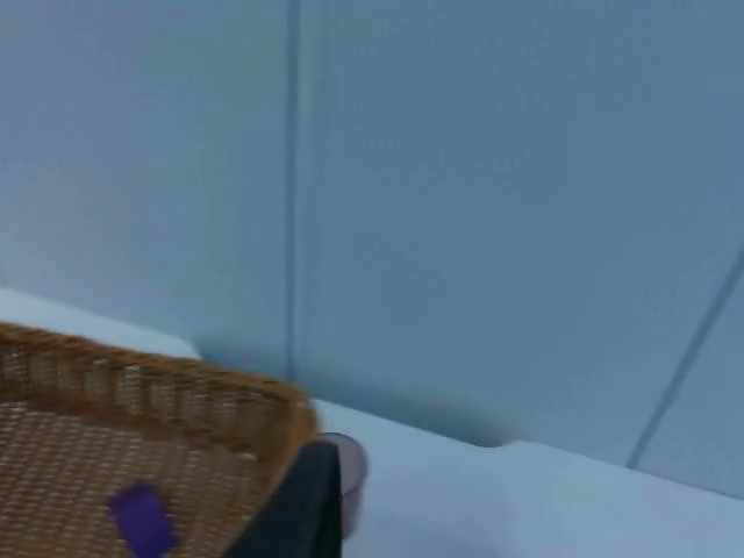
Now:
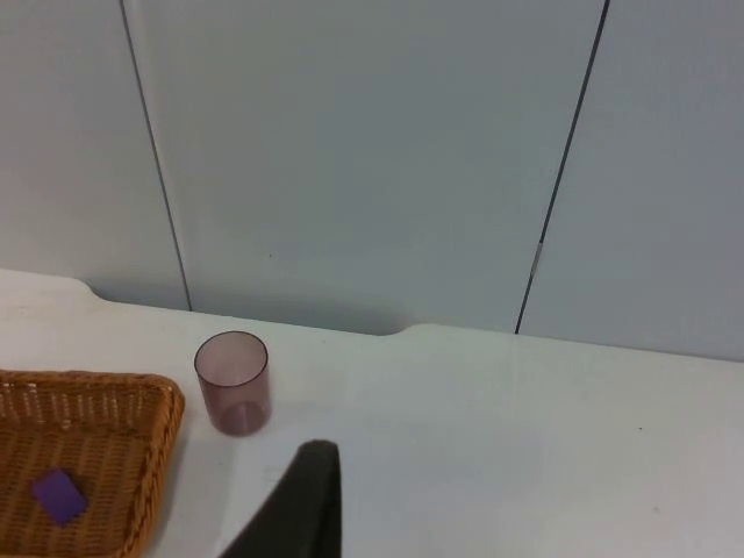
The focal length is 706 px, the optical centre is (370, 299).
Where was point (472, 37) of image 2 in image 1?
[635, 166]
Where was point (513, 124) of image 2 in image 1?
[664, 257]
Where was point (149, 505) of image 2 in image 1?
out of view
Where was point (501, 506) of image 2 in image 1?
out of view
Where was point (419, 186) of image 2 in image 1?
[549, 303]
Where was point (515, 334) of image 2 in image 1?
[634, 470]
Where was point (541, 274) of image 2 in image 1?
[669, 412]
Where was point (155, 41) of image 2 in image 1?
[308, 134]
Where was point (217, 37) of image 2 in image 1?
[370, 137]
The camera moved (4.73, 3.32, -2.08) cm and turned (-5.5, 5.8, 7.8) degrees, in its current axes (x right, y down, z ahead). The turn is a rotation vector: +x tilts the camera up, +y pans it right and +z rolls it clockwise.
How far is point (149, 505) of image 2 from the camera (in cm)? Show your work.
Same point in image 1: out of view, so can't triangulate
Estimated depth ~ 59.3 cm
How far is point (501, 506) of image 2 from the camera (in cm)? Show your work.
Same point in image 1: out of view, so can't triangulate
Estimated depth ~ 67.9 cm
